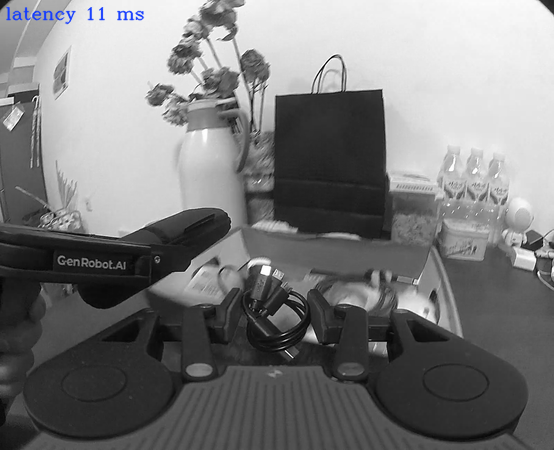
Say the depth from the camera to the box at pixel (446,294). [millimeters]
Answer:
Estimated at 223 mm.
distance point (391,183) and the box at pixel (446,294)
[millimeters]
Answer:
Approximately 263 mm.
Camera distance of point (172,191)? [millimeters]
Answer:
It's 916 mm away.
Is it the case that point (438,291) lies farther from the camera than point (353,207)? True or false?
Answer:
False
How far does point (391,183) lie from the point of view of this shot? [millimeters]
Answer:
It's roughly 434 mm from the lens.
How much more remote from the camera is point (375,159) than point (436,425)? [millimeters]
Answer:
Estimated 444 mm.
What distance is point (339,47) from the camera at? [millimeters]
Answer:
It's roughly 515 mm from the lens.
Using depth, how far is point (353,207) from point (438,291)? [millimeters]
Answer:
~304 mm
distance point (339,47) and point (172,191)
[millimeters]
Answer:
Somewhere around 749 mm.
